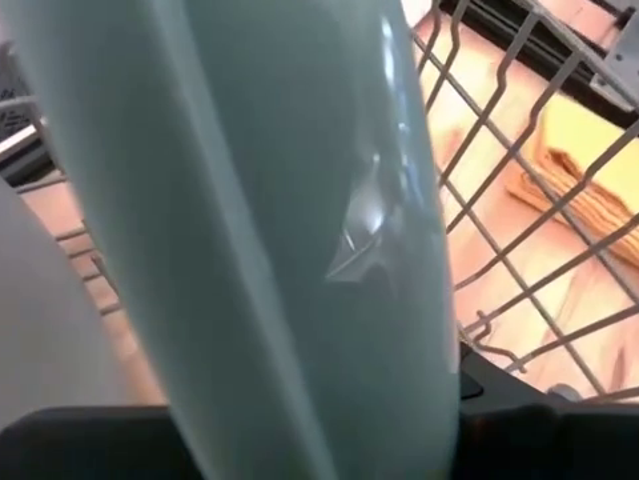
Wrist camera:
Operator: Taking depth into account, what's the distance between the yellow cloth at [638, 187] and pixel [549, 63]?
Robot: 6.6 inches
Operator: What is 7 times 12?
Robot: 7 times 12 is 84.
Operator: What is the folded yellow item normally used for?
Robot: wiping or cleaning surfaces
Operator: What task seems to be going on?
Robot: loading or unloading a wire rack
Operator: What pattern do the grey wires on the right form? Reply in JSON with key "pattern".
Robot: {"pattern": "grid"}
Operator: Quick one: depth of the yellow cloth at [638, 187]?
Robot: 14.3 inches
